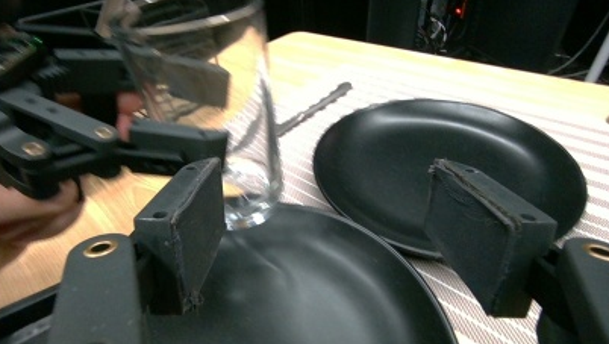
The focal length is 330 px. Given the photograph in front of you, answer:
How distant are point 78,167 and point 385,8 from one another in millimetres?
1483

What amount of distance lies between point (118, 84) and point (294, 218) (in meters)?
0.138

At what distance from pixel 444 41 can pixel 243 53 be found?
5.972 ft

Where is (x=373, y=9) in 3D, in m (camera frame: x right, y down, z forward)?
(0.286, -0.674, 1.363)

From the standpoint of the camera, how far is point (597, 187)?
27.6cm

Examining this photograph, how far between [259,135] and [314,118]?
256mm

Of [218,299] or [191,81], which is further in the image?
[218,299]

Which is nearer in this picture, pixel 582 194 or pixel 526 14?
pixel 582 194

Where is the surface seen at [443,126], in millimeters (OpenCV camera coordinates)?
(143, -47, 343)

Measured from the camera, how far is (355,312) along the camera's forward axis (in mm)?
195

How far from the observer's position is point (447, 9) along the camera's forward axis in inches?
66.71

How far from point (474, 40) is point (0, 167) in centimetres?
205.7

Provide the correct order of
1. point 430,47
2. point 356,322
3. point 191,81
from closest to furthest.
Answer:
point 191,81
point 356,322
point 430,47

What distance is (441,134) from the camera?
337 mm

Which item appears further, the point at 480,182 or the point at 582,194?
the point at 582,194

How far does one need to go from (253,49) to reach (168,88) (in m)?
0.037

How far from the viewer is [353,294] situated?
0.203 metres

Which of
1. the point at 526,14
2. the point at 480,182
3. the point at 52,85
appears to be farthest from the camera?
the point at 526,14

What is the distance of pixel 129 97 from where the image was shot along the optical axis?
178 mm

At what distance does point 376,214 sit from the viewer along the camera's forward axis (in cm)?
26.1

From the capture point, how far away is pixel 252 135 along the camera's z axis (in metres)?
0.151

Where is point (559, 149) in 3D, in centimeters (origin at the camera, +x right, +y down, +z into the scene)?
(21.2, -1.9, 27.5)

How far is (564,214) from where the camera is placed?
0.754 feet
